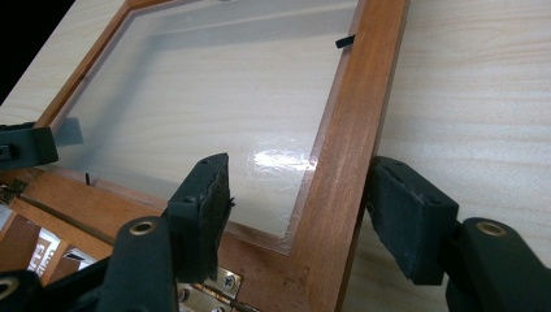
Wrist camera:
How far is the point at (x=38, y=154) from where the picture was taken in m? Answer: Approximately 0.170 metres.
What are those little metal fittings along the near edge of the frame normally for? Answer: Letting a lid or door swing
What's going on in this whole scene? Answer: A wooden-framed, see-through panel takes up much of the view, with metal hinges along its near edge and part of a wooden compartment at the lower left. Dark, blocky gripper fingers reach in on either side of the frame's right-hand rail. The surface around it is pale with a wood-grain pattern.
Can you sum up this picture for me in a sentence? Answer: Dark gripper fingers are positioned around the edge of a brown wooden frame with a clear panel, resting over a pale wood-grain surface.
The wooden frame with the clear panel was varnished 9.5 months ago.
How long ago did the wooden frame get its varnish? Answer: It was varnished 9.5 months ago.
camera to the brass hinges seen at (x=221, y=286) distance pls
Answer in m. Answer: Approximately 0.079 metres.
